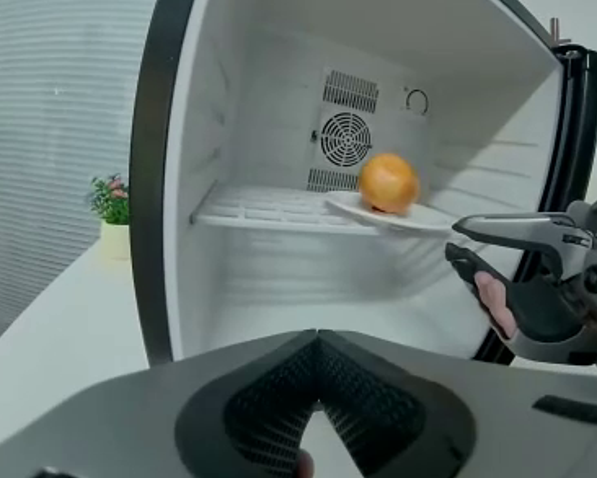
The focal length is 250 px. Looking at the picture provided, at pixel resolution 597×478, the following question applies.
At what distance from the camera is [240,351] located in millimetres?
92

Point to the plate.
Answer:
[420,221]

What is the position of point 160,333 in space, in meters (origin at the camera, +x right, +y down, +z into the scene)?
(-0.100, 0.070, 0.167)

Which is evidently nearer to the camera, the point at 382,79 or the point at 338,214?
the point at 338,214

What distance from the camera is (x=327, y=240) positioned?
0.410 metres

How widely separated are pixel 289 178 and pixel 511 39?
33.3 cm

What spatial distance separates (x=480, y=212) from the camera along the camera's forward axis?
0.971 ft

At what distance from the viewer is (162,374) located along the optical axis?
73mm

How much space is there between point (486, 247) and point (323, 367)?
0.312 metres

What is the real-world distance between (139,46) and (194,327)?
65.9 centimetres

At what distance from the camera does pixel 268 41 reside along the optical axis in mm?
271

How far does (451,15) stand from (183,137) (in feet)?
0.881

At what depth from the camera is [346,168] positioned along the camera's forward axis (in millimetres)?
362

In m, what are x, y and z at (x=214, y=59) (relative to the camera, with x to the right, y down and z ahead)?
(-0.064, -0.128, 0.147)

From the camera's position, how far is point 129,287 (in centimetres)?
42.2

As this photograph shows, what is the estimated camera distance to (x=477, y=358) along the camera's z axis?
30.3 centimetres

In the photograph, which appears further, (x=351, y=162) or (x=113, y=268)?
(x=113, y=268)
